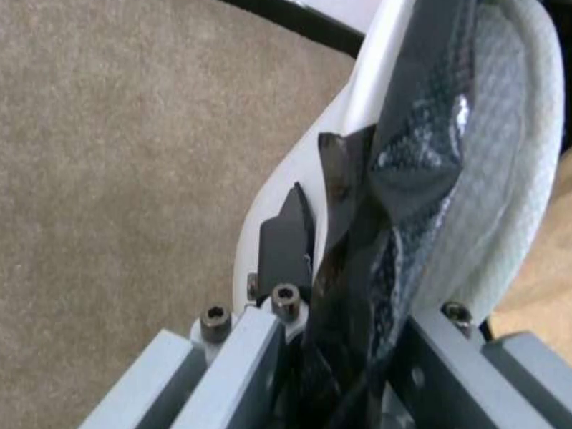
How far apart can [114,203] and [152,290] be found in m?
0.095

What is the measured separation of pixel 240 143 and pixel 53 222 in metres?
0.281

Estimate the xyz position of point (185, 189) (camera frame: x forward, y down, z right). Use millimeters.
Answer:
(491, -27, -143)

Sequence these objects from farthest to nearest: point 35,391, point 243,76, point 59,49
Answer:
point 243,76 > point 59,49 > point 35,391

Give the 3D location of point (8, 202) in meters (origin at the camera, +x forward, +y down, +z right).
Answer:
(0.366, -0.010, -0.299)

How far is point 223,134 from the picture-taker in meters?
0.557

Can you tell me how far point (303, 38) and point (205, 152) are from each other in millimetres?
343

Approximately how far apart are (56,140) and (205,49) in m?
0.264

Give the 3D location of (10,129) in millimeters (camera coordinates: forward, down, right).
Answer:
(386, -73, -314)

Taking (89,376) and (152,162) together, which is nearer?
(89,376)

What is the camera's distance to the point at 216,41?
1.976 feet

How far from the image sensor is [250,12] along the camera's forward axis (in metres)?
0.668

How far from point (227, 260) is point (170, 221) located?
89 mm

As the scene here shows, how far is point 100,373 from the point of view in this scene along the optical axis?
371mm

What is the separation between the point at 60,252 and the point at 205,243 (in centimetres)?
17.4

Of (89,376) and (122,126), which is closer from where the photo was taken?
(89,376)

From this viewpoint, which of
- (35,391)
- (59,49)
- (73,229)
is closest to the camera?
(35,391)

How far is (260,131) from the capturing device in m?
0.603

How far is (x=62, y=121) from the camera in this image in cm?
42.1

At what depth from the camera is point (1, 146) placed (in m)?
0.376

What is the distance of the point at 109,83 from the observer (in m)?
0.470

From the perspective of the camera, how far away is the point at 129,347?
0.394m

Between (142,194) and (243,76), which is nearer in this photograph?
(142,194)
